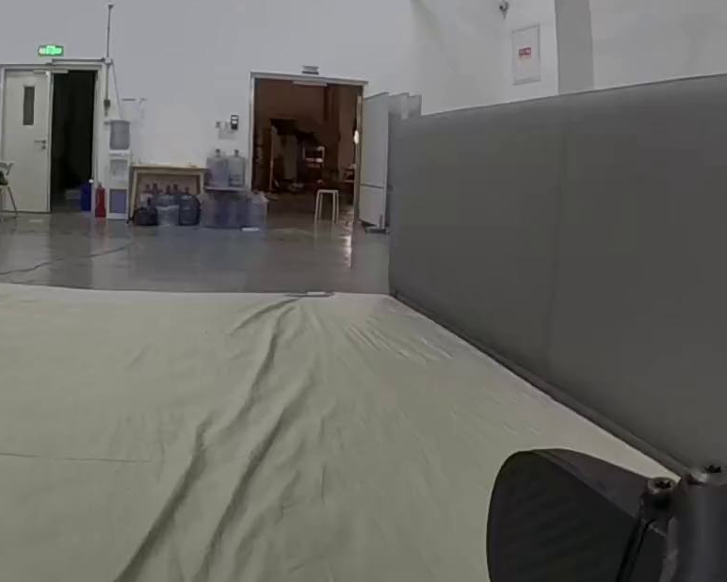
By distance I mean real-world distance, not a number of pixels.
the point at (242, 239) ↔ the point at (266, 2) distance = 3.45 m
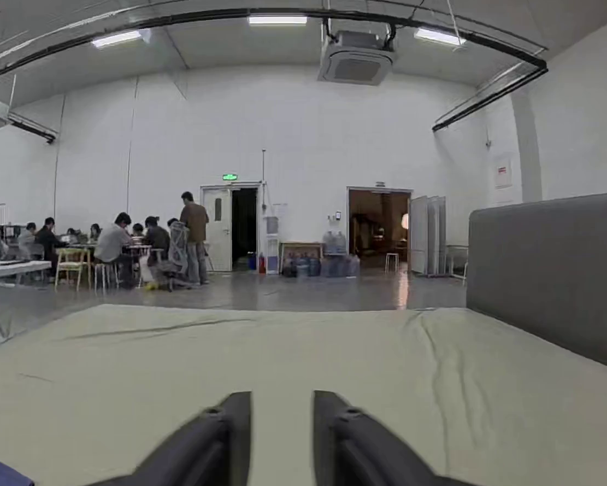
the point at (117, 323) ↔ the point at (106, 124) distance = 8.08 m
